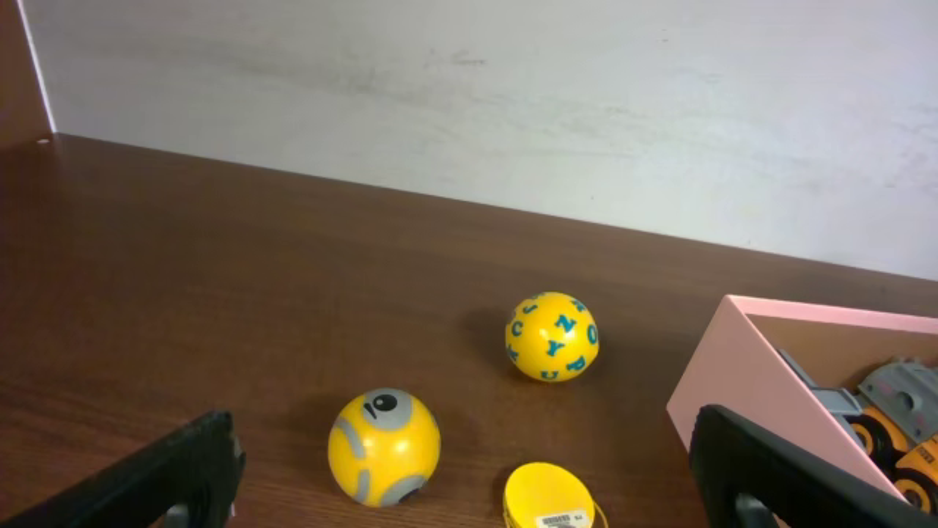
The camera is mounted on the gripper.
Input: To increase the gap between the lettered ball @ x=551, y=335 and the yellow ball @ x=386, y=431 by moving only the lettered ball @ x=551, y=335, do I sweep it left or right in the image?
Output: Right
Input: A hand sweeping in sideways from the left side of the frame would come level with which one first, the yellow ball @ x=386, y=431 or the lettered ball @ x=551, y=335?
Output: The yellow ball
